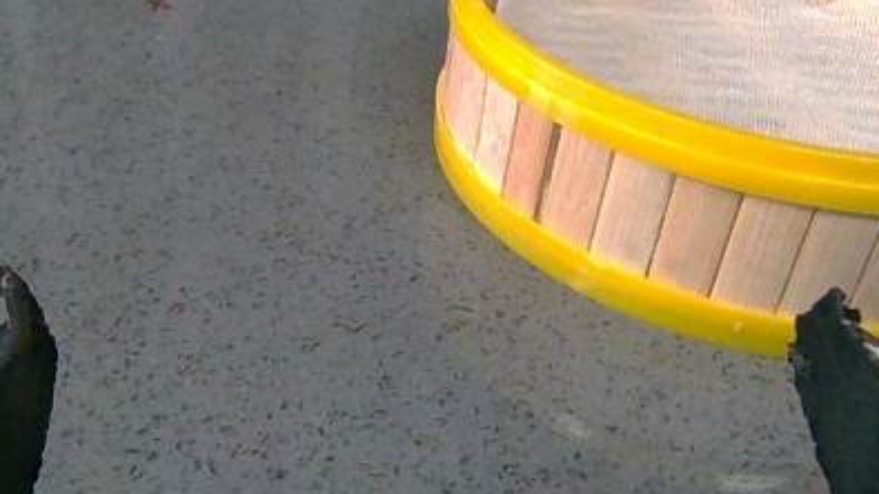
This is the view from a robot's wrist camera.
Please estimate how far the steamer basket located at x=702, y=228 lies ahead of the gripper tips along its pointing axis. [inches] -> 4.8 in
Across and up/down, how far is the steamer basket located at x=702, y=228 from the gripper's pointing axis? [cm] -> 9.2 cm right, 7.0 cm down
